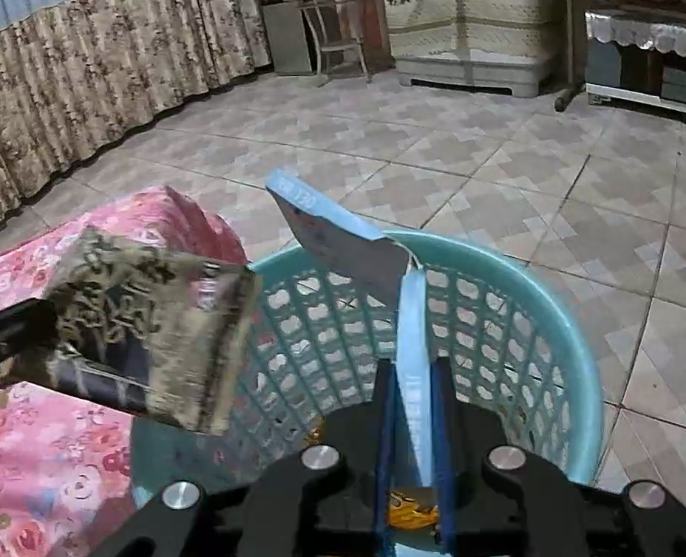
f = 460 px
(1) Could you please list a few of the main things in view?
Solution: Basket, light blue carton, crinkled packet, floral fabric, curtain, tiled floor, chair
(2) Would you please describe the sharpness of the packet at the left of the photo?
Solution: Somewhat blurry, with smeared print
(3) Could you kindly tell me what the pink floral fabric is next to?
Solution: The teal plastic basket
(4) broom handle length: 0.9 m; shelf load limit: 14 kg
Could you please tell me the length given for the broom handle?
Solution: The broom handle's length is given as 0.9 m.
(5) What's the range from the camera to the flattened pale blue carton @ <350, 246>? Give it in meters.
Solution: 0.16 meters
